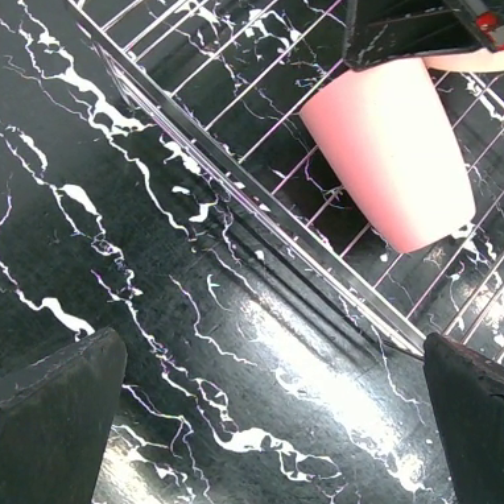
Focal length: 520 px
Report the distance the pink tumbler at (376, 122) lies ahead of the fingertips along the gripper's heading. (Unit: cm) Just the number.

16.6

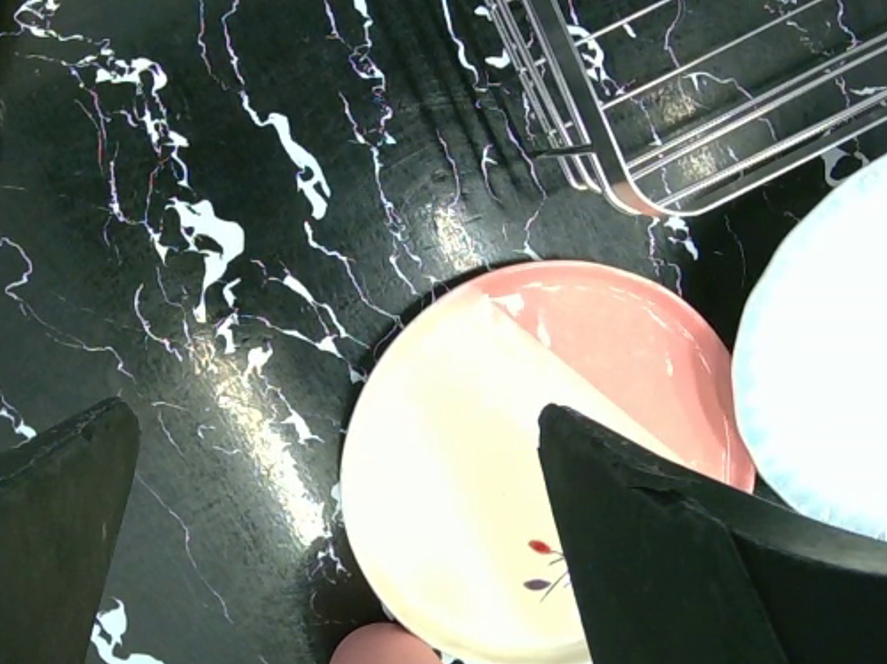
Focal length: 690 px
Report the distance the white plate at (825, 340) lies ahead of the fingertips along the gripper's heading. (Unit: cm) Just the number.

12.6

